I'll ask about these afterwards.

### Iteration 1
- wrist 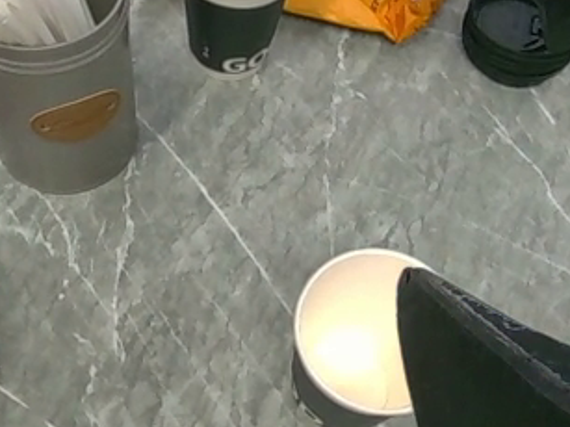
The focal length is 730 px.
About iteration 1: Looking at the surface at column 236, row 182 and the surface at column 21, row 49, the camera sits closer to the surface at column 21, row 49.

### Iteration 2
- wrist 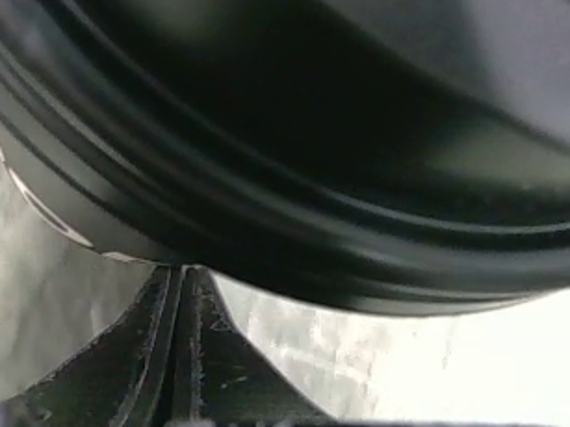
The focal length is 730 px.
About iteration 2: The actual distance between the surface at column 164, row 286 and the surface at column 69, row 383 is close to 4.3 cm.
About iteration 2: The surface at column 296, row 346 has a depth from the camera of 16.2 cm.
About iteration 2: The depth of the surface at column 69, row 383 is 8.4 cm.
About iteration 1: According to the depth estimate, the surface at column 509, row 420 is 9.7 cm from the camera.
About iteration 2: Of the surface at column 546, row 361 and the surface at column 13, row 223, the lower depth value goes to the surface at column 13, row 223.
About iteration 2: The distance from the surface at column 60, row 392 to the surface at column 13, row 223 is 7.0 cm.
